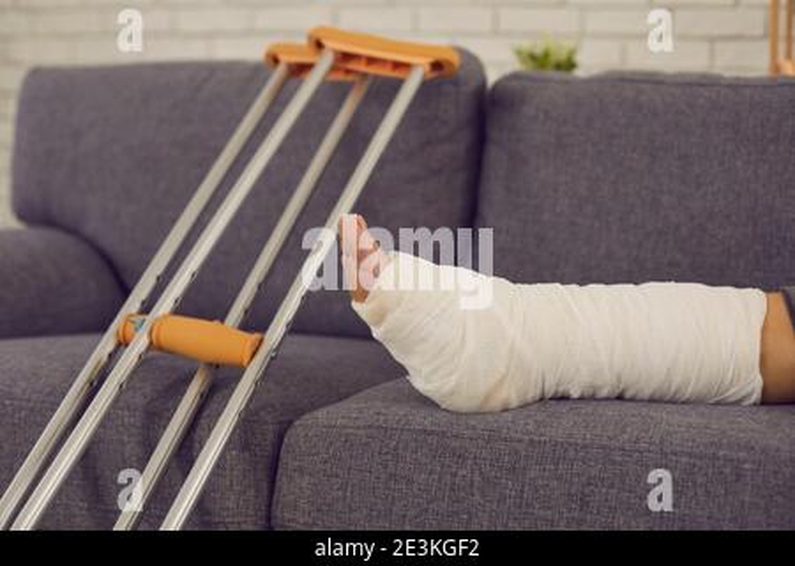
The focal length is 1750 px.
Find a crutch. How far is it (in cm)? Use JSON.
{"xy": [366, 64], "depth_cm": 246.7}
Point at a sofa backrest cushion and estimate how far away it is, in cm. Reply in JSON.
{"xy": [182, 128], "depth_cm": 267.5}
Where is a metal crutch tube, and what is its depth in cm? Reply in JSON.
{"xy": [168, 301], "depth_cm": 218.5}
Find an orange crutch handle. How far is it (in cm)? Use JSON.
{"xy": [384, 53], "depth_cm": 241.7}
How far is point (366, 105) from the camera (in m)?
2.565
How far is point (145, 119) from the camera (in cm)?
270.7
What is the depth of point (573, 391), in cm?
207.9
